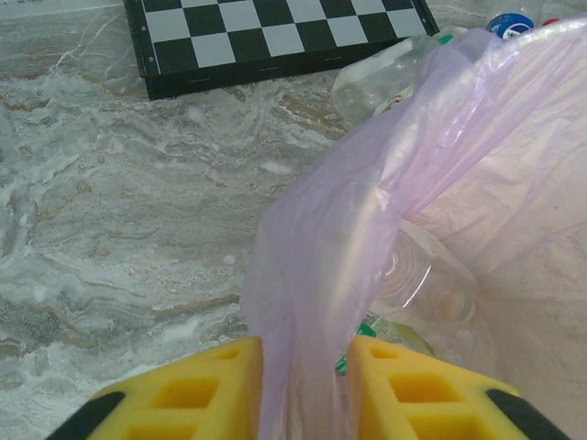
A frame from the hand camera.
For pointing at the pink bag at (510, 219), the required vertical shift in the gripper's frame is down.
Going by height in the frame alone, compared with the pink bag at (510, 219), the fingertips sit lower.
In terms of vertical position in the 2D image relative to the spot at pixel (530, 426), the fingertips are further up.
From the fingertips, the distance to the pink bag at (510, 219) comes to 7.3 inches.
